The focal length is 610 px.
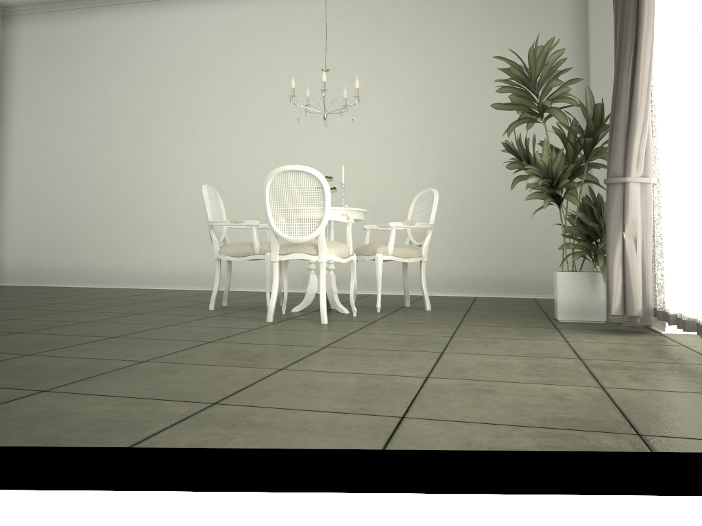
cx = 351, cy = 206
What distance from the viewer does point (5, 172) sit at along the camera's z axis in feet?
28.3

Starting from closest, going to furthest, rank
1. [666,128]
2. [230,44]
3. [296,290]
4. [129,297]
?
1. [666,128]
2. [129,297]
3. [296,290]
4. [230,44]

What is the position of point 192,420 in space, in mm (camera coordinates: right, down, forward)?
(-436, 592, 1664)

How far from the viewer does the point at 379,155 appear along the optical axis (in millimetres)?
7319

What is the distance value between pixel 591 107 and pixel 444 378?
2.65 metres

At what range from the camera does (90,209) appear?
8.23 meters

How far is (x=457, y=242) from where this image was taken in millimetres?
7012

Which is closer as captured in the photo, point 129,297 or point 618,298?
point 618,298

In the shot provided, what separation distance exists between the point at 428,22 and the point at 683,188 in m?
4.85

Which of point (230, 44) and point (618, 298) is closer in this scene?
point (618, 298)

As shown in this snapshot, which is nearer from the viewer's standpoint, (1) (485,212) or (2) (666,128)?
(2) (666,128)

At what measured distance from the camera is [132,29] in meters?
8.30

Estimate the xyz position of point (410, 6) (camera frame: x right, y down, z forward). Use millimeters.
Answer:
(723, -2433, 7381)

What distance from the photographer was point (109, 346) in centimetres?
299

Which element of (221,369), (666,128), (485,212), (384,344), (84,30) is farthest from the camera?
(84,30)

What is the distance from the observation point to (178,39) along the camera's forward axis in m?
8.12

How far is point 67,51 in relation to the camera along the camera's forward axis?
8527 mm

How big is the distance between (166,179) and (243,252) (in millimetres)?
3511

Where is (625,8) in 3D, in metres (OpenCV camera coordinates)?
(1.57, -1.13, 3.47)

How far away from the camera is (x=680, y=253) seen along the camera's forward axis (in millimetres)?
3094

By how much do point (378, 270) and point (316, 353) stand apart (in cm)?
211

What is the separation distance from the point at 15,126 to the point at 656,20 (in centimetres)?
832

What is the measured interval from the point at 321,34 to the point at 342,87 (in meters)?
0.75
